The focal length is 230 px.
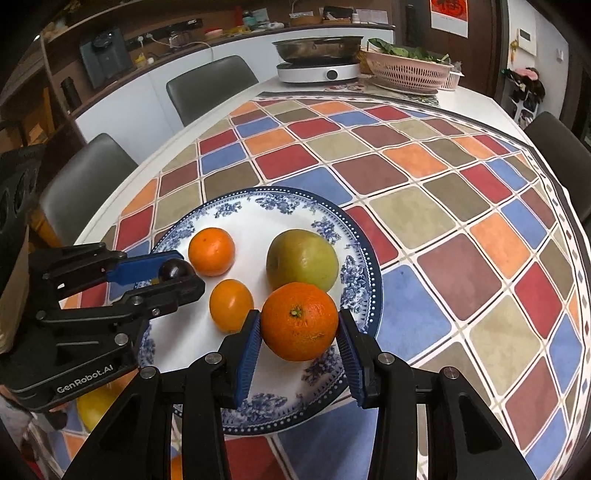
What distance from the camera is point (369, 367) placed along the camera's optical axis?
2.82 inches

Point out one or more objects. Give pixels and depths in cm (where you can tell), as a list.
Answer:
- green apple [302, 259]: 13.3 cm
- yellow fruit [94, 406]
- dark plum [174, 268]: 13.3 cm
- steel pan [318, 61]: 43.3 cm
- blue-and-white plate [236, 218]: 21.5 cm

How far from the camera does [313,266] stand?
0.13 meters

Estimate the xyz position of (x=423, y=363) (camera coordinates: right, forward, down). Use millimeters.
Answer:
(84, 125, 74)

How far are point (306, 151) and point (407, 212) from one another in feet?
0.52

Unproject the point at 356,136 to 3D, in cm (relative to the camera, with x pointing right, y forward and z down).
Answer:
(8.4, 29.3, -17.2)

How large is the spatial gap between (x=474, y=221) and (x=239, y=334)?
0.774 ft

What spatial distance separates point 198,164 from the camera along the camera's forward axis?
0.31 meters

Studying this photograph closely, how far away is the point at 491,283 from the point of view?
0.14 m

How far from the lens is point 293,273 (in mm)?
134

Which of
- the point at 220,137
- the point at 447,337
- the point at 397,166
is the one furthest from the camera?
the point at 220,137

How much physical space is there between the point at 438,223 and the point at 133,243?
349 mm

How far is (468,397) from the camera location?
0.05 m

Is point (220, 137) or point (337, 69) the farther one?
point (337, 69)

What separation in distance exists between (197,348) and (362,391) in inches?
5.25

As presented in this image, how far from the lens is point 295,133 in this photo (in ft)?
1.05

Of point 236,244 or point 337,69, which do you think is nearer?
point 236,244

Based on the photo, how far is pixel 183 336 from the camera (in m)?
0.16
